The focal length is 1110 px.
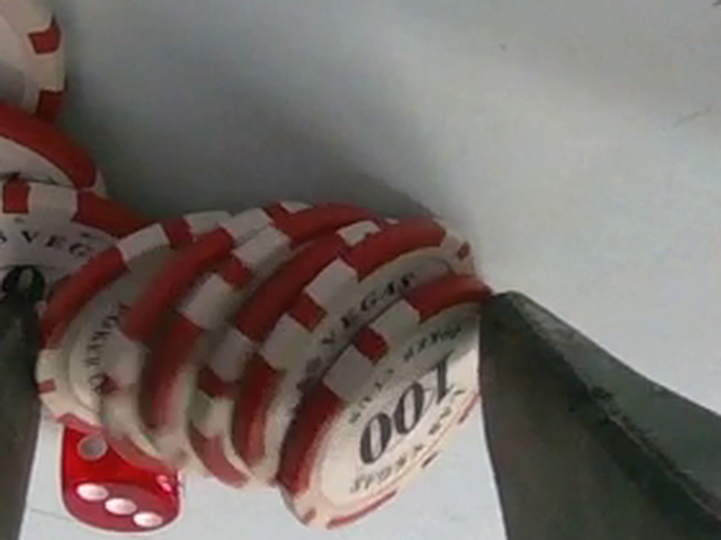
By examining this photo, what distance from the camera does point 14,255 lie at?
13.5 centimetres

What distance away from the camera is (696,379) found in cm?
17.5

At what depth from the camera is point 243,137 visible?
0.438ft

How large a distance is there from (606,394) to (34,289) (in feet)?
0.235

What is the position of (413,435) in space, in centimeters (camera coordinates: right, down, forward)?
(0.6, 2.1, 14.6)

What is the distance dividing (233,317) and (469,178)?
0.035 m

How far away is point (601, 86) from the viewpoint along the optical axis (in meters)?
0.130

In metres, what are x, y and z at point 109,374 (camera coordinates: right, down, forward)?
(-0.031, 0.013, 0.135)

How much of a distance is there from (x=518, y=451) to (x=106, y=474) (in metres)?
0.064

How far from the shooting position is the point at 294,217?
0.136m

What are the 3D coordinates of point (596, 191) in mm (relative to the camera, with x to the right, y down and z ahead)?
(29, -10, 143)

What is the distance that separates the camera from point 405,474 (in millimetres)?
150

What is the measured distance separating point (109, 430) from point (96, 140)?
38 millimetres

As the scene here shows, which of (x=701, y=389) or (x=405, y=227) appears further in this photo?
(x=701, y=389)

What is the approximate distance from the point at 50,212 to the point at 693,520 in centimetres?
8.2

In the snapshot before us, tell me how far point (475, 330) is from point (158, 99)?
4.9 cm

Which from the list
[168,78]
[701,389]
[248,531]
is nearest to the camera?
[168,78]

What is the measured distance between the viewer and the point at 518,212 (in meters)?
0.145

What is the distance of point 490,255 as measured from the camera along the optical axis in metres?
0.151

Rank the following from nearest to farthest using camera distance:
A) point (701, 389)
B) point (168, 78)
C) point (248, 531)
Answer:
point (168, 78) < point (701, 389) < point (248, 531)

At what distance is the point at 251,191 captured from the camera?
5.52 inches

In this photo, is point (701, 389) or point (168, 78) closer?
point (168, 78)
